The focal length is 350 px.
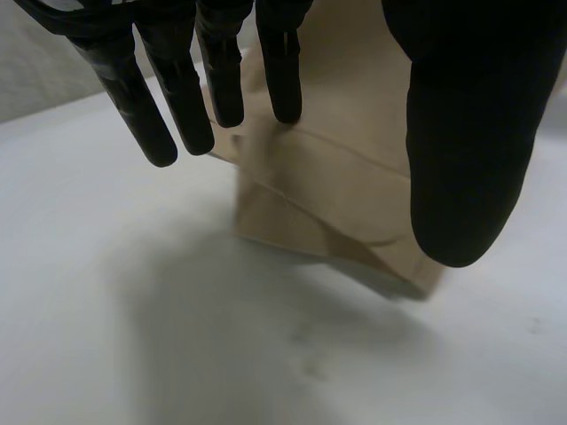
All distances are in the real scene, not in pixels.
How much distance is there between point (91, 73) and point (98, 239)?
17.10 inches

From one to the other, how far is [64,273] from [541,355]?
372 millimetres

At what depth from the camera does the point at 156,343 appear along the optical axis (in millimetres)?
250

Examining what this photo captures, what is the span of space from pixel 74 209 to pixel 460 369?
375 millimetres

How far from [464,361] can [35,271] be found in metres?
0.352

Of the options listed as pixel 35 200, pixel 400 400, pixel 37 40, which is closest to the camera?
pixel 400 400

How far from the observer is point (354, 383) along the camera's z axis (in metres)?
0.214

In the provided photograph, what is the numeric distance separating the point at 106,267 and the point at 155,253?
0.043 meters

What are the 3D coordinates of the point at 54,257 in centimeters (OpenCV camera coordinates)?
(-21.0, 4.1, 31.6)

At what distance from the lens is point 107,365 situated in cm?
24.2

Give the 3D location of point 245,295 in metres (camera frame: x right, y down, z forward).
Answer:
(-0.030, 0.065, 0.272)

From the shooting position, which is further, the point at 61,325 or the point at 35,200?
the point at 35,200

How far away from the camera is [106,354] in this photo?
24.8cm

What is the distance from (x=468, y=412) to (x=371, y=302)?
88 millimetres

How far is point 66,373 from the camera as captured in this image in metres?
0.240

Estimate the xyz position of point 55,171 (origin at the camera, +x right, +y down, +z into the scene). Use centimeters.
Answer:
(-27.5, -4.9, 41.7)

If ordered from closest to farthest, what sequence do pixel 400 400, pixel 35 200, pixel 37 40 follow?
1. pixel 400 400
2. pixel 35 200
3. pixel 37 40

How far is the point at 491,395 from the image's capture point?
20.7cm

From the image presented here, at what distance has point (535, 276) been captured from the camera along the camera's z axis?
267 mm

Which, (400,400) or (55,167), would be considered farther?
(55,167)

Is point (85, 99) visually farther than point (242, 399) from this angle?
Yes

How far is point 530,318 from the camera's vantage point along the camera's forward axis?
24.5 centimetres

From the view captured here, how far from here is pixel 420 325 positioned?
9.56 inches
